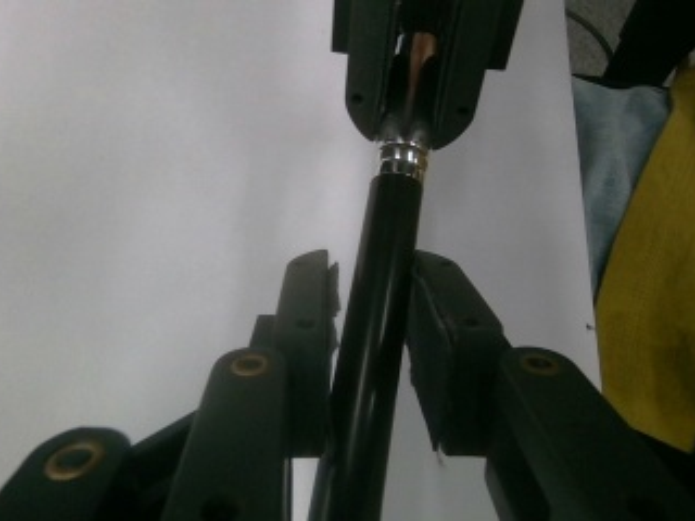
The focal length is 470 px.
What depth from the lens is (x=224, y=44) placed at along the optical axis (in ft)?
0.625

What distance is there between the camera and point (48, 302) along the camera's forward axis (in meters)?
0.151

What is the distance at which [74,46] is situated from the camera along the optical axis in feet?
0.604

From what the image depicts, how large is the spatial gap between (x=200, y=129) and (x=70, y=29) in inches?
2.91

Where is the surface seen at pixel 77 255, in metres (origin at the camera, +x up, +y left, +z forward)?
(0.002, 0.093, 0.157)

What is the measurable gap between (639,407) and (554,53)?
0.160 m

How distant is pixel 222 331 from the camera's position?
0.153 metres

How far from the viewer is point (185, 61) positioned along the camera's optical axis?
186mm

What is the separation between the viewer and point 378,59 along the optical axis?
105mm

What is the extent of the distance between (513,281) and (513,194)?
34 millimetres

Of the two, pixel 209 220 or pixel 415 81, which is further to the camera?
pixel 209 220

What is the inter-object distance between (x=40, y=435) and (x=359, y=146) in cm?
14.4

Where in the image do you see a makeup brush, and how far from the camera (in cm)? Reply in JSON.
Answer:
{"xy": [381, 294], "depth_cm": 8.8}

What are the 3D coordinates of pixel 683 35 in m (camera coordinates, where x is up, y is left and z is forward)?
(0.186, -0.276, 0.400)

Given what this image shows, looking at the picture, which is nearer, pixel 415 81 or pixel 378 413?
pixel 378 413

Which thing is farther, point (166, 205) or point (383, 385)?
point (166, 205)

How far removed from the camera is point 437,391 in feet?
0.250

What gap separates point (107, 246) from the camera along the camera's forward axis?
0.159 metres
